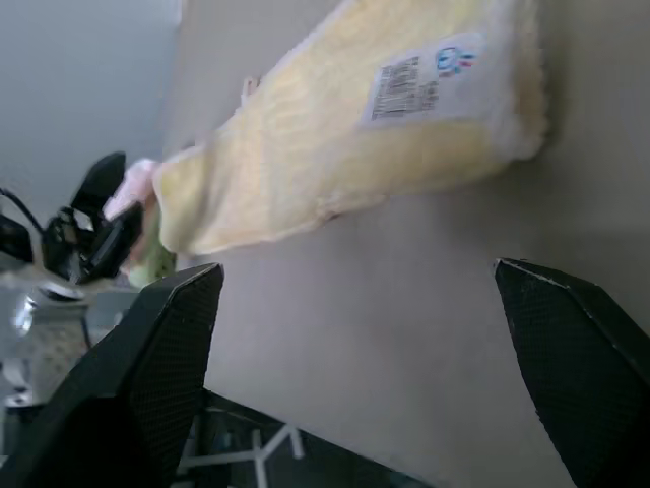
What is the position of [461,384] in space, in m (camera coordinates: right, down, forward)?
(0.039, 0.039, 0.108)

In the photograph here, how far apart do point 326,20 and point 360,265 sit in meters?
0.133

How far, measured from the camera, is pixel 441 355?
11.7cm

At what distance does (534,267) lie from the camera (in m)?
0.083

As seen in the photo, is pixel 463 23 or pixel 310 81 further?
pixel 310 81

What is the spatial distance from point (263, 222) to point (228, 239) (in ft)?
0.206

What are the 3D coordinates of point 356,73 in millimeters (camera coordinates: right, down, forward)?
(16, -73, 171)

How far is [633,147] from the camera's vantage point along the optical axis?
84 mm

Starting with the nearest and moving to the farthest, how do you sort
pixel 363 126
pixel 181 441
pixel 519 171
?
1. pixel 181 441
2. pixel 519 171
3. pixel 363 126

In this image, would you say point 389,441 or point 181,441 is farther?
point 389,441

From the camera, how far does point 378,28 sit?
15.9cm

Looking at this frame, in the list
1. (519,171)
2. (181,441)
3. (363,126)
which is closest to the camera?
(181,441)

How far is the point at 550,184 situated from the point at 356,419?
106 mm

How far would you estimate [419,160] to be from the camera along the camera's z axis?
130mm

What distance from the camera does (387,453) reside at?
13.2 cm

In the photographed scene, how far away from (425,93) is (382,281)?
0.066 m

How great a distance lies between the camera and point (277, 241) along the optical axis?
227 millimetres

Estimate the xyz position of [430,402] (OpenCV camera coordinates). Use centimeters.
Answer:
(3.3, 4.8, 11.9)

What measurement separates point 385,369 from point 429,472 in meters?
0.034

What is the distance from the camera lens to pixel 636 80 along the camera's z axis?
0.085 meters

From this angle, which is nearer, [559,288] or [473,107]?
[559,288]

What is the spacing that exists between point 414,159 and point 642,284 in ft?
0.235

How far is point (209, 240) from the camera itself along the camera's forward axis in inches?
12.57
